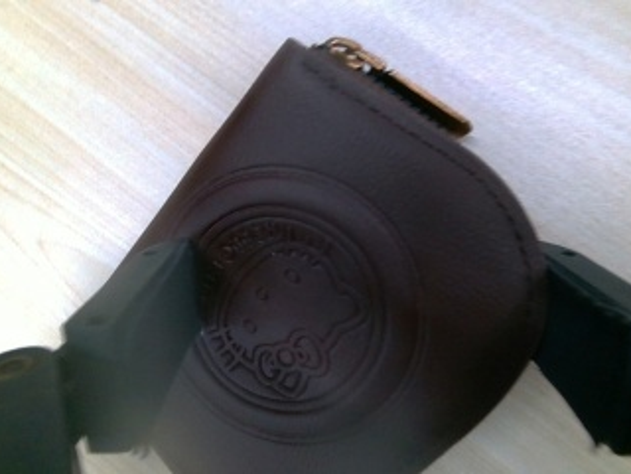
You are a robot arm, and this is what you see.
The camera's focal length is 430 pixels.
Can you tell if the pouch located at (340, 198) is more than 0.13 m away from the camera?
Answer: No.
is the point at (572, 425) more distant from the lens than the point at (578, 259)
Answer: Yes.
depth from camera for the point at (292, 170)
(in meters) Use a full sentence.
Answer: Relative to the camera, the point at (292, 170) sits at a depth of 0.090 m.
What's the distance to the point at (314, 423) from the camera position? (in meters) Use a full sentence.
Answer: The z-distance from the camera to the point at (314, 423) is 0.098 m.
